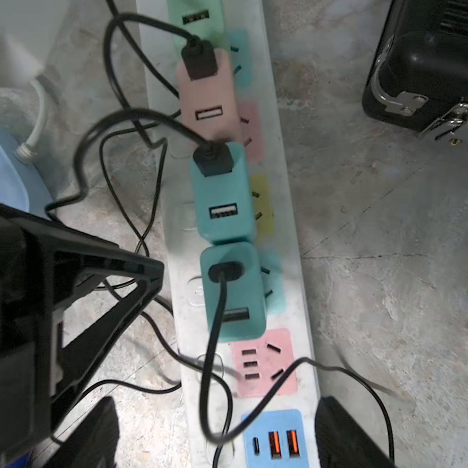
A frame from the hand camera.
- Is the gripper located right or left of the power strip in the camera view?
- left
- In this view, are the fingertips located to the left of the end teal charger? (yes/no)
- yes
